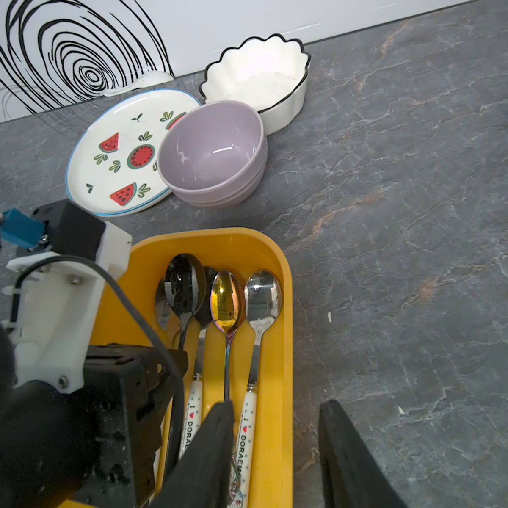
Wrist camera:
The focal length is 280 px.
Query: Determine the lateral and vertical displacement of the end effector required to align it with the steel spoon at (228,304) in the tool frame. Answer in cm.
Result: left 4.4 centimeters and down 6.4 centimeters
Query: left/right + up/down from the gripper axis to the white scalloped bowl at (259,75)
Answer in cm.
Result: left 2.6 centimeters and up 11.9 centimeters
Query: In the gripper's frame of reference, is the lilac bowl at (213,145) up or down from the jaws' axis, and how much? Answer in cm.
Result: up 4.6 centimeters
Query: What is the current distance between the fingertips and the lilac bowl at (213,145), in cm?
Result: ~29.3 centimeters
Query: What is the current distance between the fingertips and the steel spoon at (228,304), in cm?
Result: ~16.5 centimeters
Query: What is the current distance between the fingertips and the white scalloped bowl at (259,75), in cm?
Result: ~41.5 centimeters
